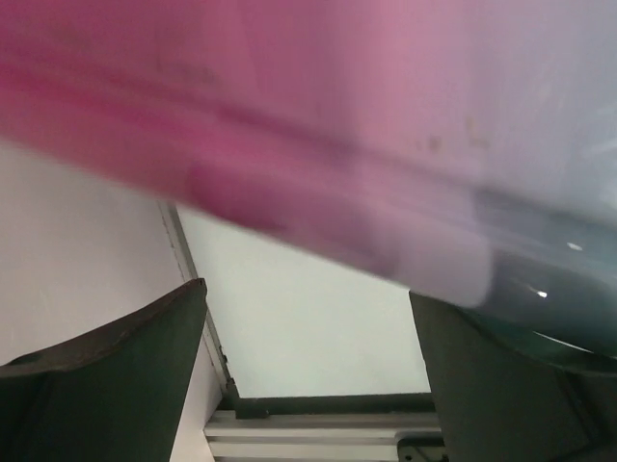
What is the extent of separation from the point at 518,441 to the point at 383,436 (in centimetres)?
34.0

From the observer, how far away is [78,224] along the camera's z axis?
0.985ft

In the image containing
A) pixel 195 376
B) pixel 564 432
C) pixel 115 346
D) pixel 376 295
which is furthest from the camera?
pixel 195 376

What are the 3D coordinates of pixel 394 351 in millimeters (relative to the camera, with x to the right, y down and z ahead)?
(75, 107, 340)

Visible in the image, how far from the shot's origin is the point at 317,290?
0.336 meters

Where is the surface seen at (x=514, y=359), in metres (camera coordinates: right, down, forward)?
(0.040, 0.025, 0.073)

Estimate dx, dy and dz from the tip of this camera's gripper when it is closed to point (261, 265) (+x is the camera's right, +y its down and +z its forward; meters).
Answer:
(-0.043, 0.010, 0.191)

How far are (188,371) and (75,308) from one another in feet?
0.704

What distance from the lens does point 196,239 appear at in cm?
34.7

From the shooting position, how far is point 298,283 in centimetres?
33.8

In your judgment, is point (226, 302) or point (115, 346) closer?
point (115, 346)

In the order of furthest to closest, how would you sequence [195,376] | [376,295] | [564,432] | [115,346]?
[195,376]
[376,295]
[115,346]
[564,432]

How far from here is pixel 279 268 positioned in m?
0.338

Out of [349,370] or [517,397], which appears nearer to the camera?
[517,397]

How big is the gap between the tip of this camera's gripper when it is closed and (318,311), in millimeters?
201

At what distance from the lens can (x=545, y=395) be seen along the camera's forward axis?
0.063 metres

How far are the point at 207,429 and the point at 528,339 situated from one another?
1.408 feet

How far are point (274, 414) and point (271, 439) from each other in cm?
2.5

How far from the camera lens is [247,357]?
14.92 inches

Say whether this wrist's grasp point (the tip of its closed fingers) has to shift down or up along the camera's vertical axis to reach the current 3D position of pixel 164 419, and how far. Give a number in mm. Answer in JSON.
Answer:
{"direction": "down", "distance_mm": 35}

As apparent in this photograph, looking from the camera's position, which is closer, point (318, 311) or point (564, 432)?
point (564, 432)

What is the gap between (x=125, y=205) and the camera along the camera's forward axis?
34.5cm

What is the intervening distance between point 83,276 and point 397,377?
0.285m

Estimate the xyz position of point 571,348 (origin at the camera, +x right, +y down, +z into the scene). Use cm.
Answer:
(5.2, 2.3, 7.5)

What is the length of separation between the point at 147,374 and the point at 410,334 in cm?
27.4

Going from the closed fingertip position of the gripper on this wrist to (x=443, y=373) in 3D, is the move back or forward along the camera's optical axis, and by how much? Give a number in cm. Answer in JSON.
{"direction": "back", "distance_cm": 3.9}

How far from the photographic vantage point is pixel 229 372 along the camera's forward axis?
1.286 ft
